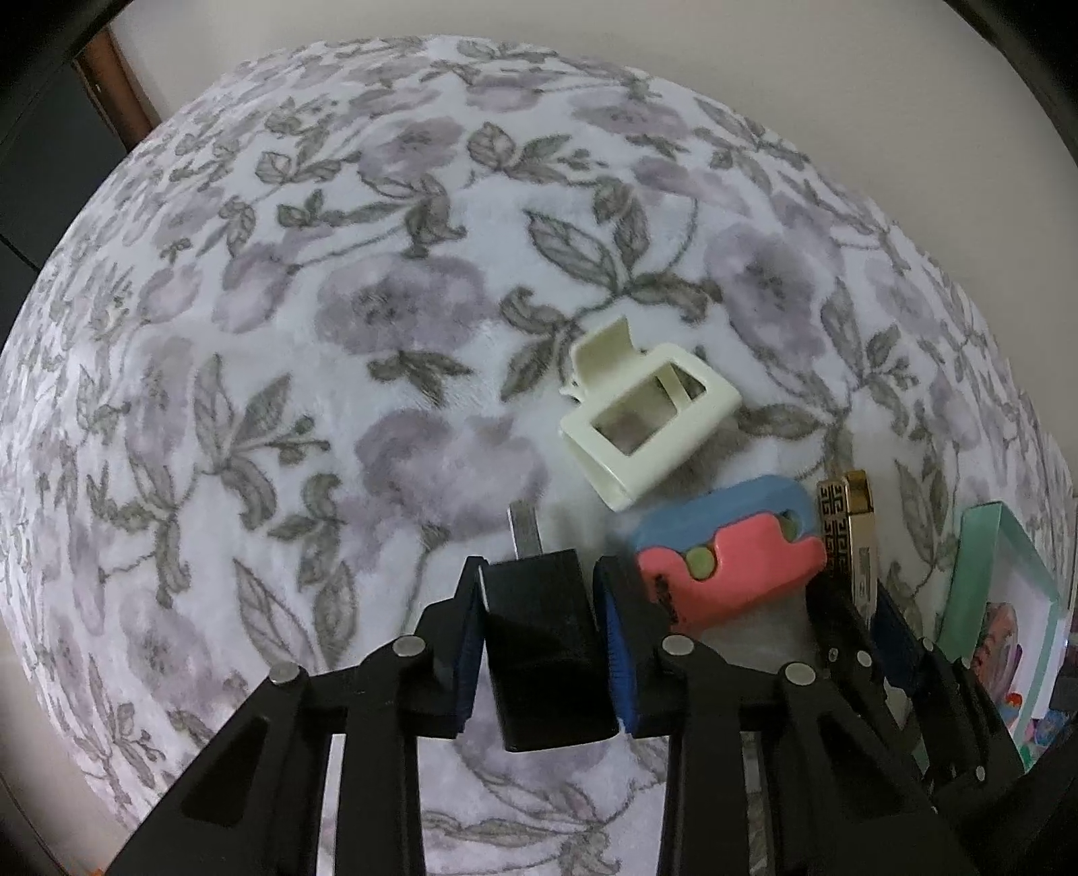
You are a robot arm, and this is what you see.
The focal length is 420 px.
Planning a pinch grasp on the black plug adapter: how wide is it?
[A] 2.7cm [B] 5.7cm [C] 3.9cm
Answer: [A] 2.7cm
Does the black plug adapter or the floral cloth sit farther from the camera?
[A] the black plug adapter [B] the floral cloth
Answer: [B] the floral cloth
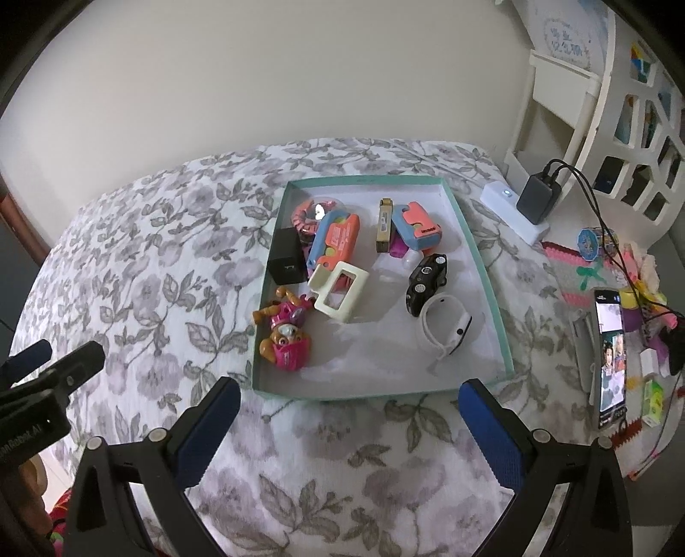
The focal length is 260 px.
Planning a pinch grasp on the black toy car: how wide is it?
[A] 3.1cm [B] 1.7cm
Answer: [A] 3.1cm
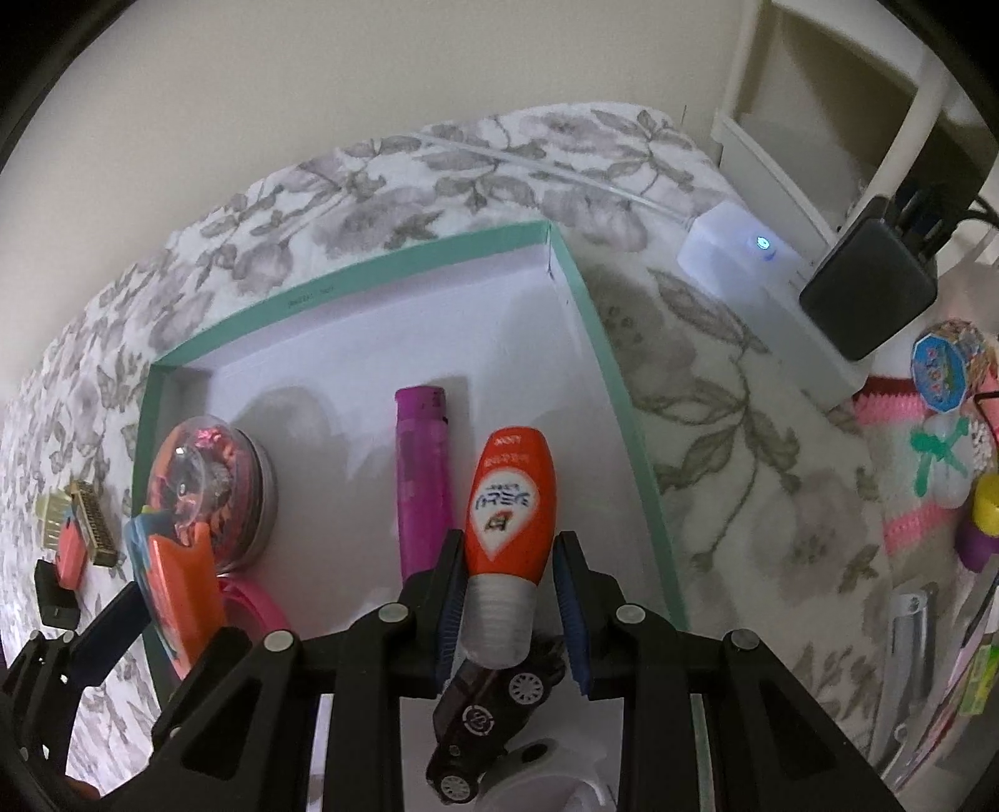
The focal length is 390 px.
Planning a pinch grasp on the orange LION tube at (511, 506): how wide is it?
[A] 17.6cm [B] 9.1cm [C] 4.7cm [D] 2.4cm
Answer: [D] 2.4cm
